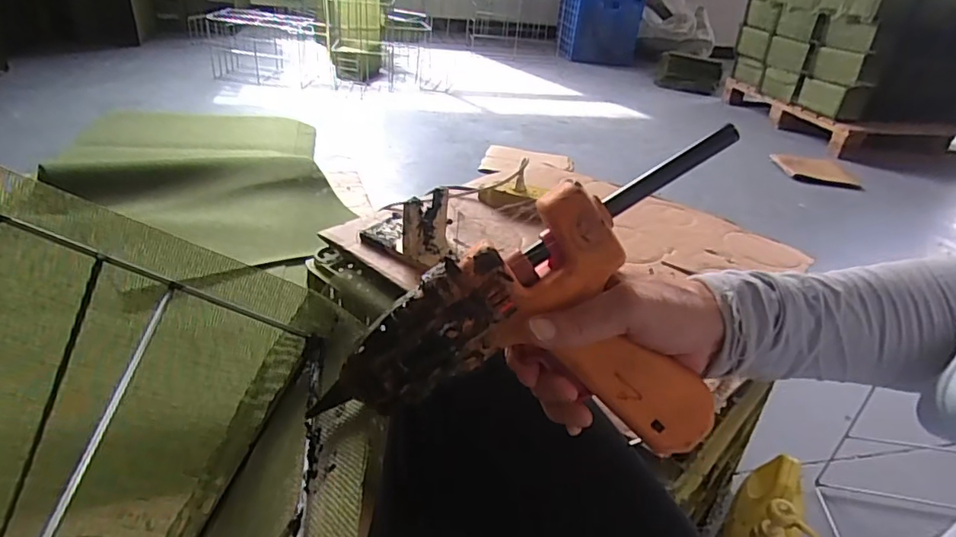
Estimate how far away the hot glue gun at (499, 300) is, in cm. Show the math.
Edges: (306, 414), (714, 414)
Physical size ≈ 22.3 cm
Size in the image = 714 − 306 = 408 px
Focal length ≈ 570 px
Distance = focal length × physical size ÷ size in the image = 570 × 22.3 ÷ 408 = 31.2 cm
